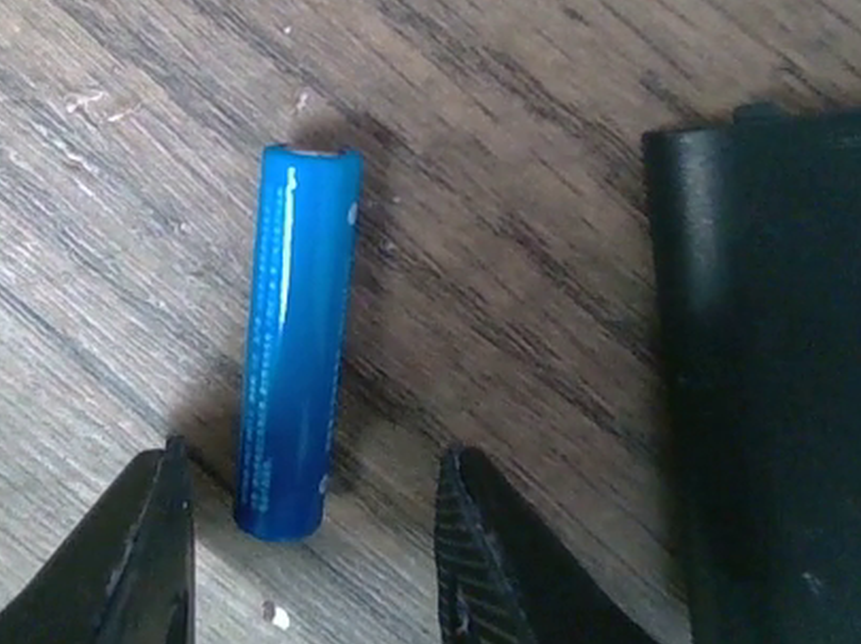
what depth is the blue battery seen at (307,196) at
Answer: 0.083 m
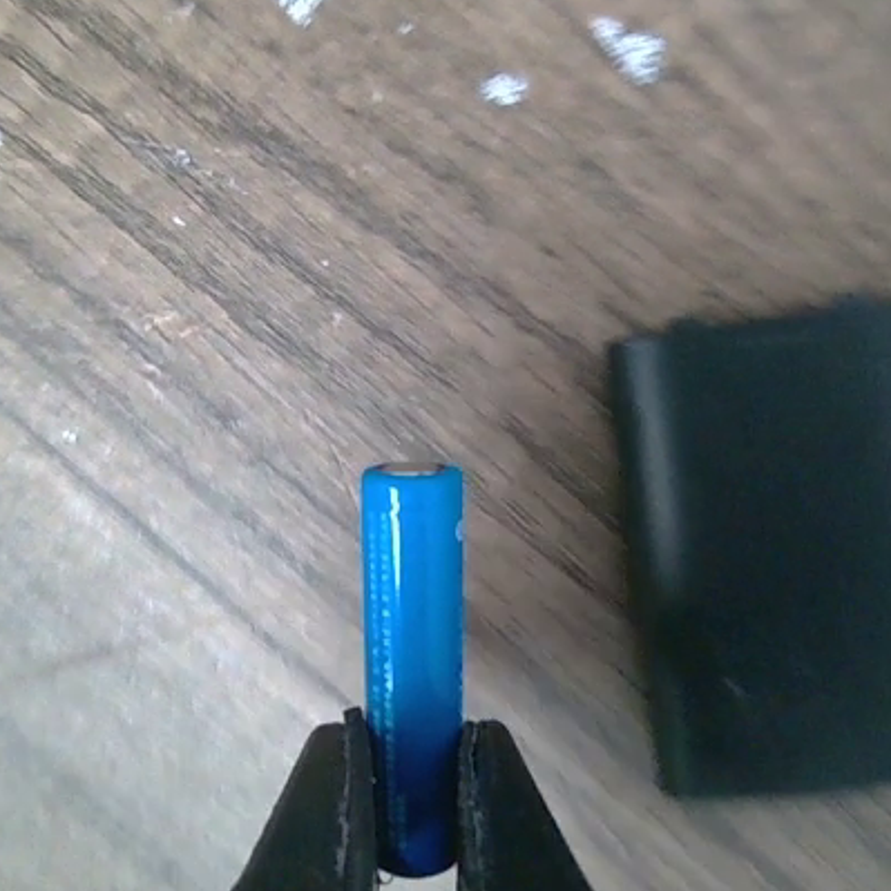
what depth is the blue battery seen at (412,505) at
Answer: 0.083 m
